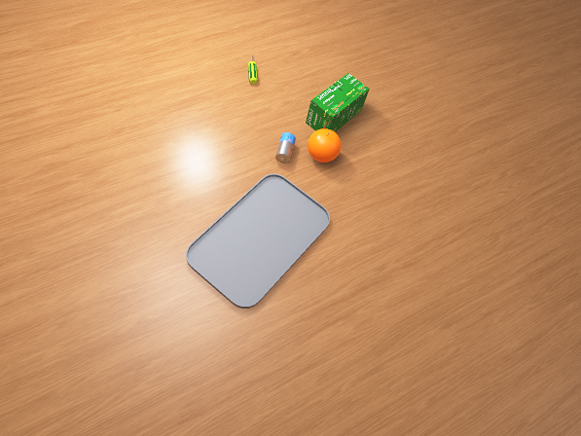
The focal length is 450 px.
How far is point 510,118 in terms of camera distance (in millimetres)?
1152

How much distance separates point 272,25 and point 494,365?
3.172 ft

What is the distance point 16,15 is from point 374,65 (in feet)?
2.95

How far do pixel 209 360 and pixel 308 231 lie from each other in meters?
0.31

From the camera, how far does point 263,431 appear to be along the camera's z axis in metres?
0.72

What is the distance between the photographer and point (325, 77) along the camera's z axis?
1.13 meters

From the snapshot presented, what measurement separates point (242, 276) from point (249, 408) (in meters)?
0.23

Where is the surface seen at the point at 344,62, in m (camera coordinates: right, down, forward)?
(0.138, -0.402, 1.169)

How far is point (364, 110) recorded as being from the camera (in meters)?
1.10

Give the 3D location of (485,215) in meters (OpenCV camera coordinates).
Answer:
(0.427, -0.005, 0.992)

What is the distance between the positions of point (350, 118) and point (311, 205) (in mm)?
267

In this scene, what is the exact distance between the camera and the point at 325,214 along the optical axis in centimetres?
93.3

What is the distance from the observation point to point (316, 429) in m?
0.73

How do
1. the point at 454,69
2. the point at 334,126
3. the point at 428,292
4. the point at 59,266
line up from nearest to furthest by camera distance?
the point at 59,266
the point at 428,292
the point at 334,126
the point at 454,69

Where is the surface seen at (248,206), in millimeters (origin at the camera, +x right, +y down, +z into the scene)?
(-86, -23, 918)

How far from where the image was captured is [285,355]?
78.5 cm

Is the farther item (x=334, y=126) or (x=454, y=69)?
(x=454, y=69)

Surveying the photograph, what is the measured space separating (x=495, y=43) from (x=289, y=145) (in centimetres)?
75.0

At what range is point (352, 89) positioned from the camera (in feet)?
3.35

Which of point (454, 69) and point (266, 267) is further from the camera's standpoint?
point (454, 69)

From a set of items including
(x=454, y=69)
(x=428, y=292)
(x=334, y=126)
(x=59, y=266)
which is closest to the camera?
(x=59, y=266)

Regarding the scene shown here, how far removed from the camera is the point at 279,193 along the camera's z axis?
94.4 centimetres
